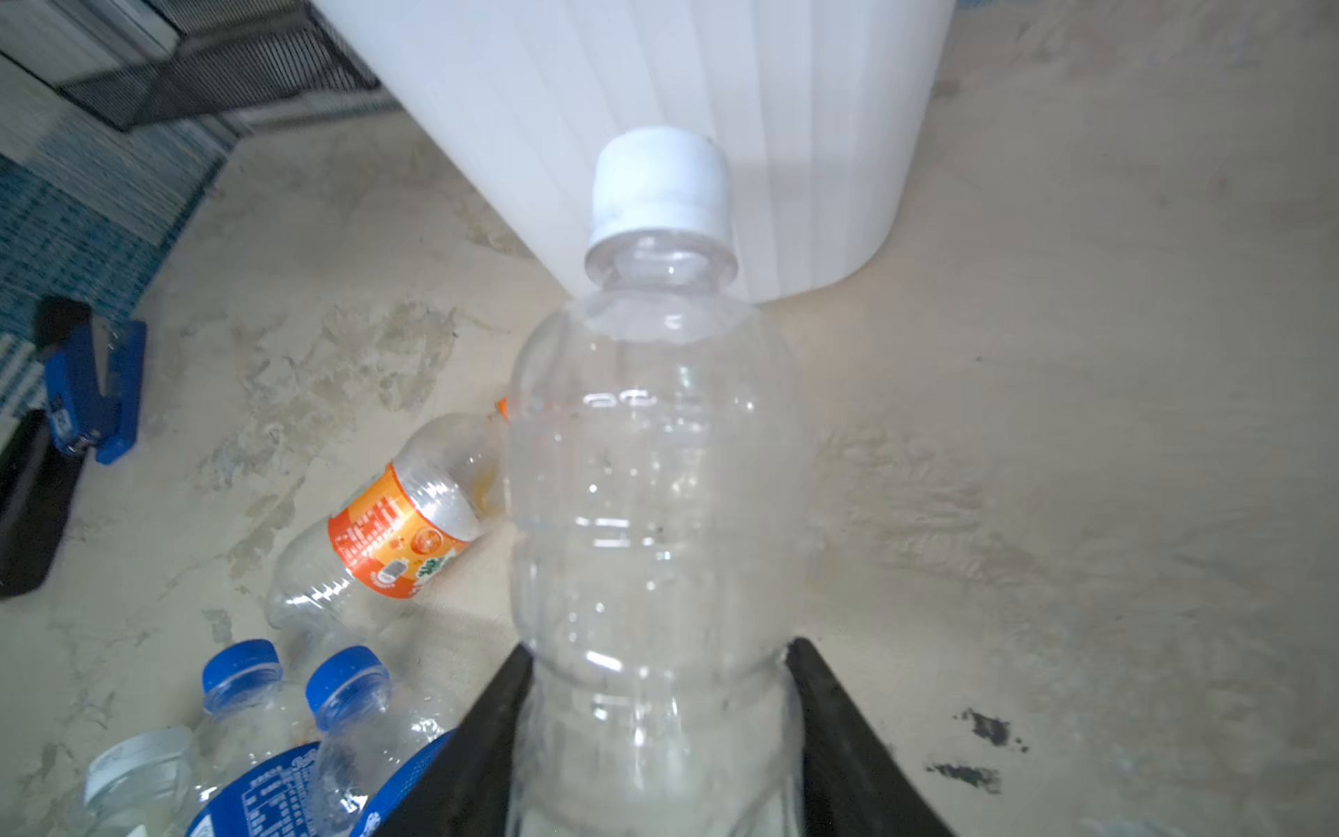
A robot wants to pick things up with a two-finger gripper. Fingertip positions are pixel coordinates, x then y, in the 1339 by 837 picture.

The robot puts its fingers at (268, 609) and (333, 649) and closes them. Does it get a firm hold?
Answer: No

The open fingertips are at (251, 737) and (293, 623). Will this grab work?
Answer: Yes

